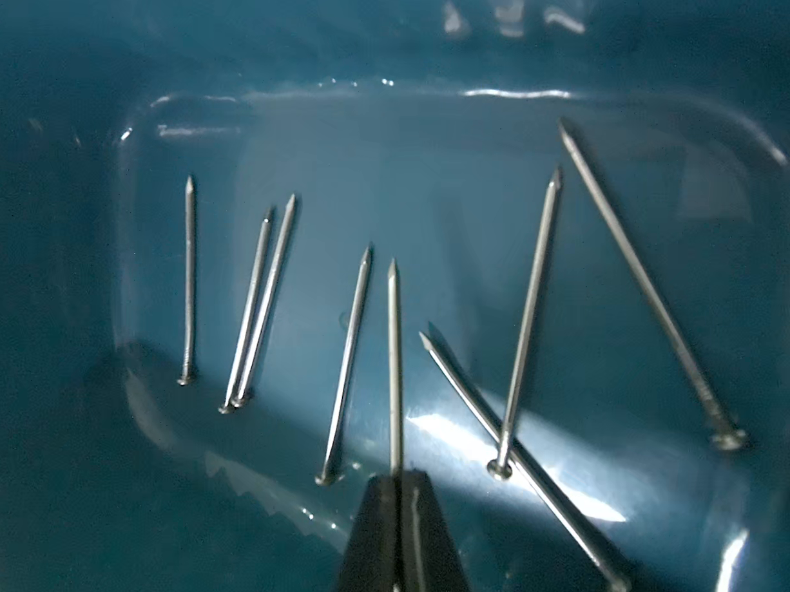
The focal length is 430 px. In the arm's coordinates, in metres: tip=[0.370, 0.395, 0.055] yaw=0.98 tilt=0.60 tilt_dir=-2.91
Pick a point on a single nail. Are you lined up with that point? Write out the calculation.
Single nail: pixel (394, 353)
Going straight down, the gripper lands at: (446, 432)
Gap right in the image ≈ -0.016 m
Gap up in the image ≈ 0.020 m
Image right, in the arm's axes = (cos(yaw), sin(yaw)) = (cos(0.98), sin(0.98)) = (0.557, 0.830)
Image up, in the arm's axes = (-sin(yaw), cos(yaw)) = (-0.830, 0.557)
Move = gap right × image right + gap up × image up = -0.016 × (0.557, 0.830) + 0.020 × (-0.830, 0.557) = (-0.026, -0.002) m
New position = tip + move = (0.370, 0.395) + (-0.026, -0.002) = (0.344, 0.393) m
Length of the move = √((-0.026)² + (-0.002)²) = 0.026 m
Lined up (within 0.02 m)? 0.026 ≥ 0.02, so no
